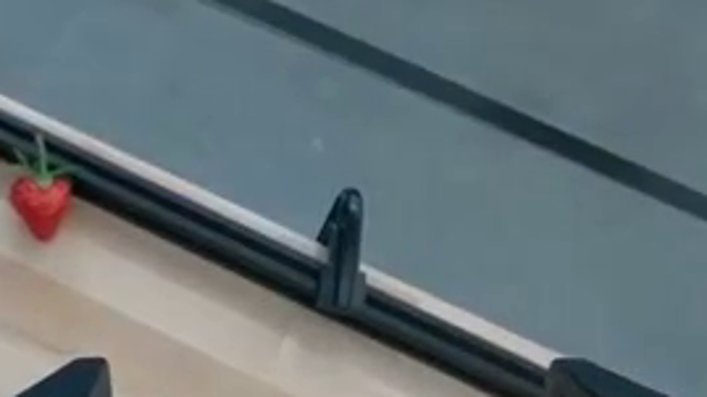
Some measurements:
1. Which one's nearer, the spot at pixel (67,303) or the spot at pixel (237,164)? Tell me briefly.
Should be the spot at pixel (67,303).
2. Distance, the spot at pixel (385,85) to the spot at pixel (27,248)? Tell me briefly.
Looks like 151.2 cm.
3. How far do you reckon the spot at pixel (621,6) is from the spot at pixel (237,164)? Tell me briefly.
Best guess: 124.2 cm.
4. The spot at pixel (269,277) vs the spot at pixel (584,385), which is nearer the lens? Answer in a sentence.
The spot at pixel (584,385) is the nearer one.
5. The spot at pixel (621,6) and the spot at pixel (27,248): which is further from the camera? Answer in a sentence.
The spot at pixel (621,6) is the farther one.
6. How far from the camera would you say the spot at pixel (385,85) is? Tell me briefly.
Close to 191.9 cm.
7. Distance of the spot at pixel (269,277) relative to the spot at pixel (584,385)? Tell me briefly.
About 38.4 cm.
